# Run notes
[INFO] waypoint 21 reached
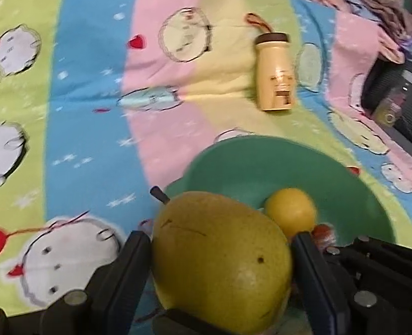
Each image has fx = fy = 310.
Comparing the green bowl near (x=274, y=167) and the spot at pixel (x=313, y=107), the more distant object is the spot at pixel (x=313, y=107).
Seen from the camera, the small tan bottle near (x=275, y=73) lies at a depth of 506 millimeters.
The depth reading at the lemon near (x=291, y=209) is 300 millimeters.
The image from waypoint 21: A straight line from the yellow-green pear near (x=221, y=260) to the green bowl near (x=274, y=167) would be 256 millimeters long.
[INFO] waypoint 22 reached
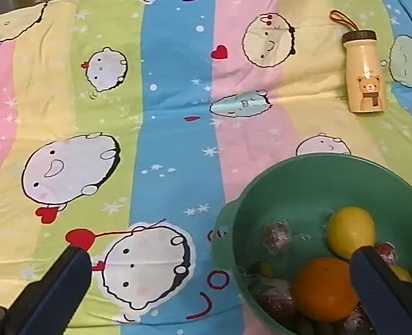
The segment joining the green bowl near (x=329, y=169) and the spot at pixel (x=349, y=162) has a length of 23 millimeters.
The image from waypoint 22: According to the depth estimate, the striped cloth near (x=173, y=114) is 523 millimeters from the camera.
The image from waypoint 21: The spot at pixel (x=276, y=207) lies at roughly 306 millimeters from the camera.
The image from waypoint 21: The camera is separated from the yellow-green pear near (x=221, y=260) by 95 millimeters.
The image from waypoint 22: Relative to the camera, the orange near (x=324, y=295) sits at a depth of 231 millimeters.
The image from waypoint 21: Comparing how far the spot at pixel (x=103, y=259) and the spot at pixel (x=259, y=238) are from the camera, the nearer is the spot at pixel (x=259, y=238).
